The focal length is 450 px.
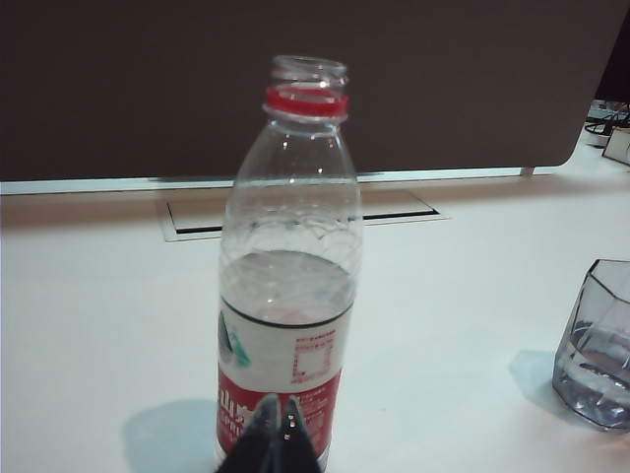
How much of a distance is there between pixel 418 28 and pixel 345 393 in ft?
1.707

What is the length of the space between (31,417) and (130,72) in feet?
1.285

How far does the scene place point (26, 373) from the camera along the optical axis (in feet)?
1.006

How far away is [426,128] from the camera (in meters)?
0.725

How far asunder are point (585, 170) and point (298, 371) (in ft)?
3.279

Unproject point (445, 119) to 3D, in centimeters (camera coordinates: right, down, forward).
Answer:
(19.9, -19.2, 72.9)

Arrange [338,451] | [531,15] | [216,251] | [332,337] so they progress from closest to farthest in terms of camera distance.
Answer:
[332,337]
[338,451]
[216,251]
[531,15]

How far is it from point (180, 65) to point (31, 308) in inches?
12.64

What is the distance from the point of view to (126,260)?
450 millimetres

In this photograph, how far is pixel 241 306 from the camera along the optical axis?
0.609 feet

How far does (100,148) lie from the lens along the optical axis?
55.3cm

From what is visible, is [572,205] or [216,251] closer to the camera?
[216,251]

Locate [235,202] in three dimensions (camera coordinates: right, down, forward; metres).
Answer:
(-0.036, -0.015, 0.185)

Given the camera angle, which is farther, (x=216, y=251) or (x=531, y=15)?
(x=531, y=15)

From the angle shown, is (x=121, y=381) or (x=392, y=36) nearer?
(x=121, y=381)

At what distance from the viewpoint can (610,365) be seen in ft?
0.997

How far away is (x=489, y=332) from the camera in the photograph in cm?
41.0

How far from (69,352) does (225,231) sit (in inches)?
8.60

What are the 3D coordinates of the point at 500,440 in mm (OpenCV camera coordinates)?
(119, 136, 301)

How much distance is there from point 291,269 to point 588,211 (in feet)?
2.382

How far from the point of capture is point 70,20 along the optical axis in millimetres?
472

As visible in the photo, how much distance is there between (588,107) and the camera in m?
0.842

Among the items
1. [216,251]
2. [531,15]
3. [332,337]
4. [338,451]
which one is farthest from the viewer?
[531,15]
